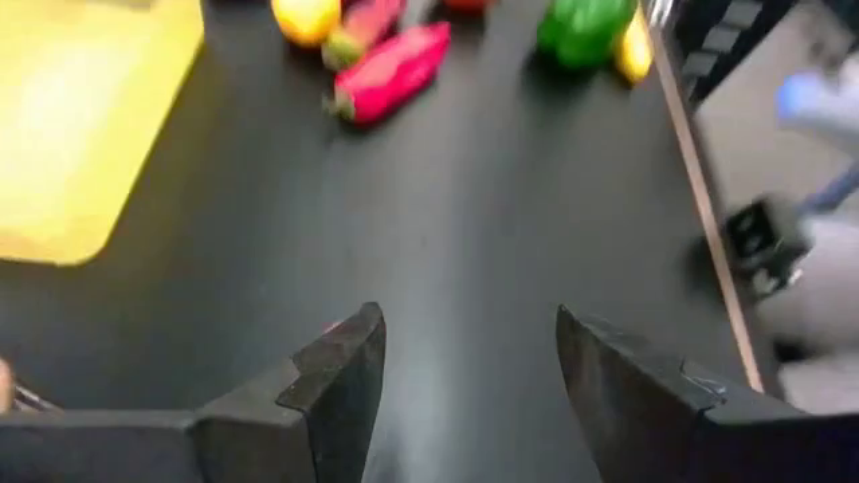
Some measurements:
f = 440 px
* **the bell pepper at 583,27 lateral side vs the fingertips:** right
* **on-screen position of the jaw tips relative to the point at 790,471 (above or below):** above
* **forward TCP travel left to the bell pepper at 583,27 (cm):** 33.9
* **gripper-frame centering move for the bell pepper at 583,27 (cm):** right by 12.4, then up by 10.8
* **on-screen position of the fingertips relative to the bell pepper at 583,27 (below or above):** below
